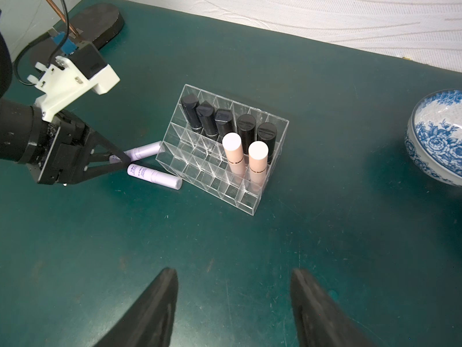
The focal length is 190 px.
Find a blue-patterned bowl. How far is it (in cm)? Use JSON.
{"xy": [456, 138], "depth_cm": 25.2}
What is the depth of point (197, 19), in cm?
45.1
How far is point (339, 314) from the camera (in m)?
0.066
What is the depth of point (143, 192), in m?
0.288
